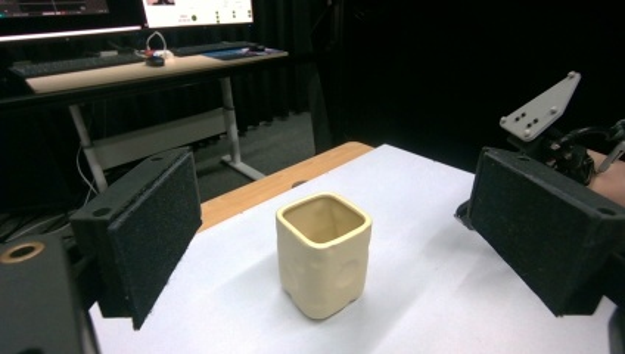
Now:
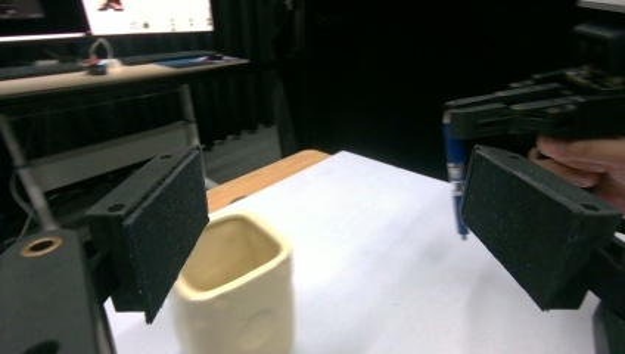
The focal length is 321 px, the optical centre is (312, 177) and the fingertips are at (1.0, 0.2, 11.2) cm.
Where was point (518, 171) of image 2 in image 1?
[529, 174]
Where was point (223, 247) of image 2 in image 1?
[313, 217]
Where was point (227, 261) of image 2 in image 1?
[315, 228]
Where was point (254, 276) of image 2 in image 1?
[351, 236]
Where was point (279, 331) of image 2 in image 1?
[359, 277]
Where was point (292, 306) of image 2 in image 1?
[367, 261]
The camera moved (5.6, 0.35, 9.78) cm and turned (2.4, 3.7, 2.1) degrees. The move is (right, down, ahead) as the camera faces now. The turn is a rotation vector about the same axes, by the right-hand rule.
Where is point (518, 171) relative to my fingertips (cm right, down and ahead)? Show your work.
In image 1: (529, 174)
Lens distortion: small, but the parallax is too slight for a reliable depth
Depth by eye ≈ 8.3 cm
Right of the camera = (x - centre x) * depth / focal length = (518 - 312) * 8.3 / 321 = 5.3 cm
Down from the camera = (y - centre y) * depth / focal length = (171 - 177) * 8.3 / 321 = -0.2 cm
Offset = (right, down, depth) - fingertips = (5.3, -0.2, 8.3) - (1.0, 0.2, 11.2) = (4.3, -0.4, -2.9) cm
If I closed now, would that point be between the fingertips? maybe
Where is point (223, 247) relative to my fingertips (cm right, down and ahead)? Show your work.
In image 1: (313, 217)
Lens distortion: small
Without the rotation = (313, 217) rotated by (-2.4, -3.7, -2.1) degrees = (294, 231)
Parallax in x = 294 - 223 = 71 px
Pixels from centre = 294 - 312 = -18 px
Depth = (focal length * move right - pixels from centre * move ahead) / parallax = (321 * 5.6 - (-18) * 9.78) / 71 = (1797.6 - (-176.04)) / 71 = 1973.64 / 71 = 27.8 cm
Right of the camera = (x - centre x) * depth / focal length = (223 - 312) * 27.8 / 321 = -7.7 cm
Down from the camera = (y - centre y) * depth / focal length = (247 - 177) * 27.8 / 321 = 6.1 cm
Offset = (right, down, depth) - fingertips = (-7.7, 6.1, 27.8) - (1.0, 0.2, 11.2) = (-8.7, 5.9, 16.6) cm
If I closed now, would that point be between the fingertips? no
